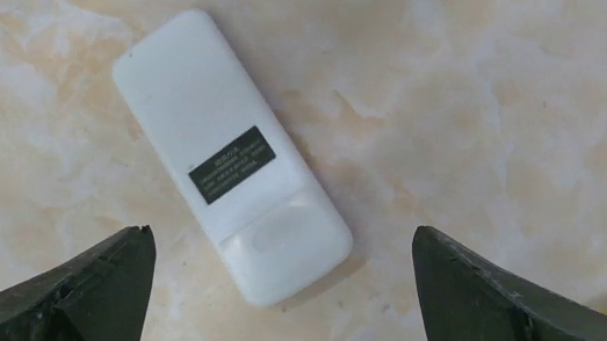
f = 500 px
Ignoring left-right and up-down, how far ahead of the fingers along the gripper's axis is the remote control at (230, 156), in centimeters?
6.5 centimeters.

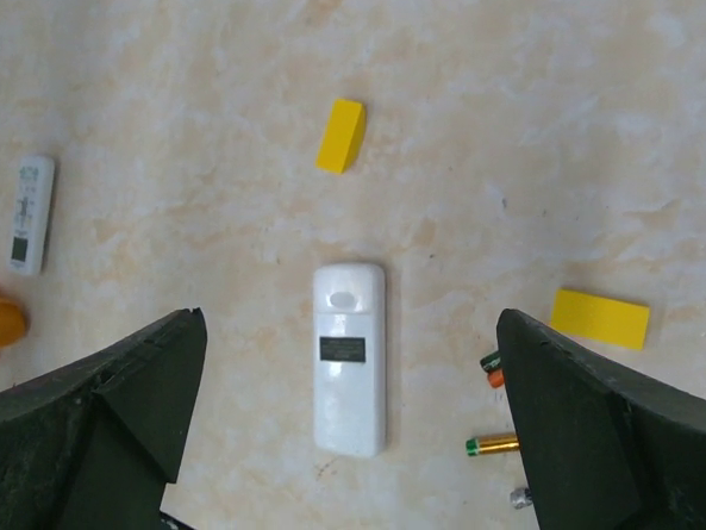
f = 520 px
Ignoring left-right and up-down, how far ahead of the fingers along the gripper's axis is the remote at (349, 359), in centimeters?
9.2 centimeters.

